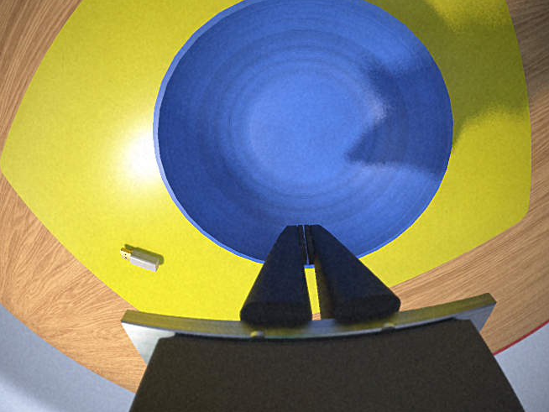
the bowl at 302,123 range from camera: 5.8 inches
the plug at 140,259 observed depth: 8.7 inches
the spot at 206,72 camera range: 4.5 inches
